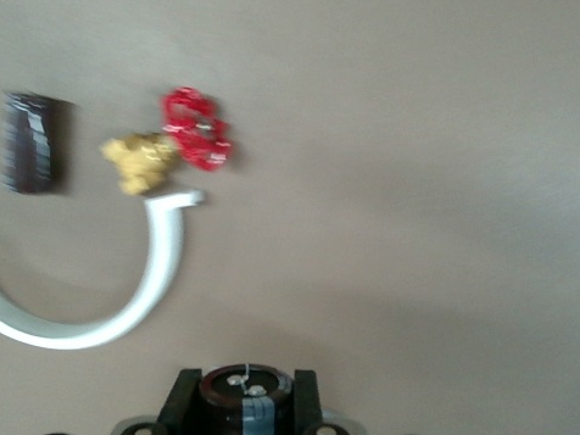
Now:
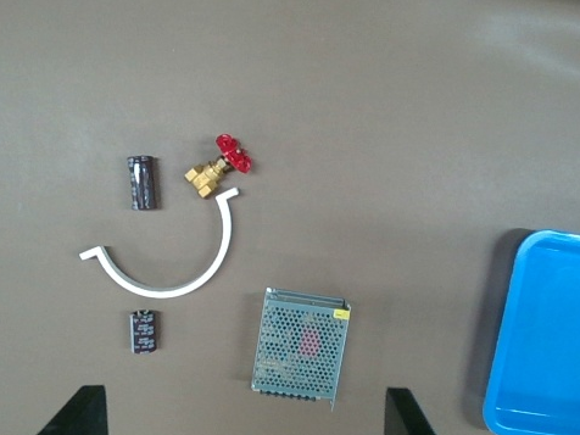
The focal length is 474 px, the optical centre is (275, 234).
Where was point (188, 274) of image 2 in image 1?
[94, 313]
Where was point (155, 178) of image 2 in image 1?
[61, 138]
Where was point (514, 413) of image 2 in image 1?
out of view
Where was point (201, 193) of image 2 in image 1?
[129, 187]
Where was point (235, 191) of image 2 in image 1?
[194, 198]
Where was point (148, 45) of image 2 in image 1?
out of view
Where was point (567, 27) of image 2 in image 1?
out of view
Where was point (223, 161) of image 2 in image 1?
[173, 140]
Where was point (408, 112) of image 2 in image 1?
[558, 121]
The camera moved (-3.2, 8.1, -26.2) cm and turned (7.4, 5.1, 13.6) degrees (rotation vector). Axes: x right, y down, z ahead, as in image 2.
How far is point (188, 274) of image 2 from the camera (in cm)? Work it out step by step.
Same point in image 1: (94, 313)
Lens distortion: small
With the camera's turn undone = (94, 313) rotated by (-7.4, -5.1, -13.6) degrees = (70, 431)
Shift in y = 431 - 274 = 157 px
Pixels from centre = 431 - 234 = 197 px
Depth = (focal length * move down - pixels from centre * move ahead) / shift = (474 * 8.1 - 197 * (-26.2)) / 157 = (3839.4 - (-5161.4)) / 157 = 9000.8 / 157 = 57.3 cm
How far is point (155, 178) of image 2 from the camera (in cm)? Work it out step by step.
Same point in image 1: (61, 138)
Lens distortion: small
With the camera's turn undone = (61, 138) rotated by (-7.4, -5.1, -13.6) degrees = (1, 257)
Shift in x = 1 - 155 = -154 px
Pixels from centre = 1 - 275 = -274 px
Depth = (focal length * move right - pixels from centre * move ahead) / shift = (474 * (-3.2) - (-274) * (-26.2)) / (-154) = (-1516.8 - 7178.8) / (-154) = -8695.6 / (-154) = 56.5 cm
